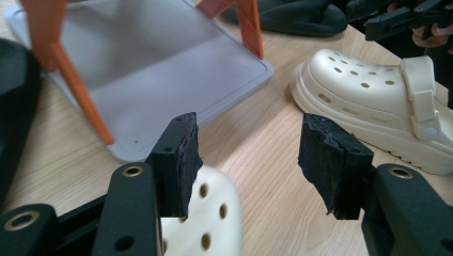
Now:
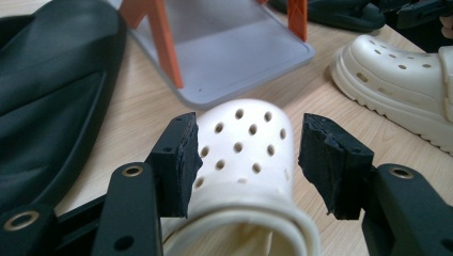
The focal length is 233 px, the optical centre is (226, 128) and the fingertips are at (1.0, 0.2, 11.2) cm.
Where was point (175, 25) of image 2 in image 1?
[107, 58]
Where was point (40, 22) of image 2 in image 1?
out of view
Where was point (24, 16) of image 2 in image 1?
out of view
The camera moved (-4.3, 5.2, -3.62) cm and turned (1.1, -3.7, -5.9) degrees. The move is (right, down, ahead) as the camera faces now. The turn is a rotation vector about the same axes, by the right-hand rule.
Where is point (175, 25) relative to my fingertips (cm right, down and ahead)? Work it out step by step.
Match in image 1: (107, 58)
Lens distortion: small
Corrected for the turn = (107, 58) rotated by (-1.1, 3.7, 5.9) degrees = (133, 54)
Disparity in x = 133 − 175 = -42 px
Pixels from centre = 133 − 226 = -93 px
Depth = (focal length × move right − pixels from centre × move ahead) ÷ disparity = (233 × (-4.3) − (-93) × (-3.62)) ÷ (-42) = (-1001.9 − 336.66) ÷ (-42) = -1338.56 ÷ (-42) = 31.9 cm
Right of the camera ≈ -7.0 cm
Down from the camera ≈ -14.3 cm
Offset = (right, down, depth) − fingertips = (-7.0, -14.3, 31.9) − (1.0, 0.2, 11.2) = (-8.0, -14.5, 20.7) cm
Between the fingers? no
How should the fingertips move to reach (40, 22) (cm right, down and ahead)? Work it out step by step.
Match in image 1: out of view, so can't triangulate
Depth by eye ≈ 23.2 cm
Right of the camera ≈ -18.8 cm
Down from the camera ≈ -10.6 cm
Offset = (right, down, depth) − fingertips = (-18.8, -10.6, 23.2) − (1.0, 0.2, 11.2) = (-19.8, -10.8, 12.0) cm
Between the fingers? no
